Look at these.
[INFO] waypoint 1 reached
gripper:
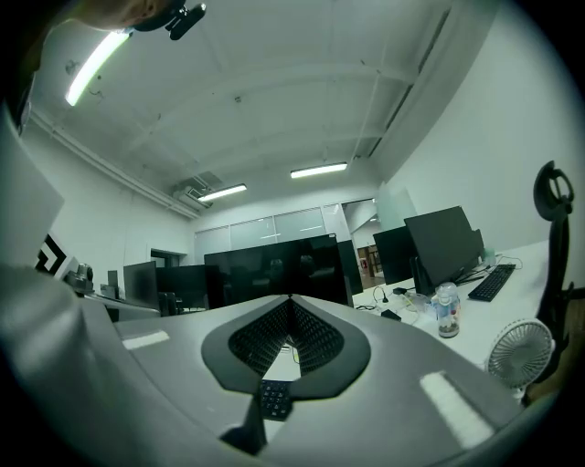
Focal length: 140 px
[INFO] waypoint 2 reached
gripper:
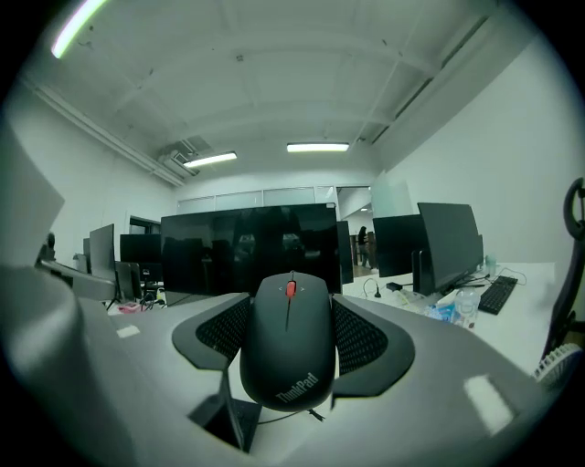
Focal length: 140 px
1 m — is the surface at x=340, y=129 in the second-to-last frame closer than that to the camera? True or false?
False.
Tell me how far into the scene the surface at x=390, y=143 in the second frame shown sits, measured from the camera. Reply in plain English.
2.47 m or so.
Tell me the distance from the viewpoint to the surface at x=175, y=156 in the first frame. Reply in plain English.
It's roughly 2.10 m from the lens.
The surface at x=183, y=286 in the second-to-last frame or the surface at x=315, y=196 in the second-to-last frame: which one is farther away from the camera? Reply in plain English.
The surface at x=315, y=196 in the second-to-last frame is deeper.
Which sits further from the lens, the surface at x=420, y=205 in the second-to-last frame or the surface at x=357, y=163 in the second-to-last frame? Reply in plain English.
The surface at x=357, y=163 in the second-to-last frame, by depth.
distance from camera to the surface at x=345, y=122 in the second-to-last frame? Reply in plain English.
I'd estimate 2.31 m.
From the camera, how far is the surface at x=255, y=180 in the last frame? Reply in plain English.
The surface at x=255, y=180 in the last frame sits about 2.99 m away.
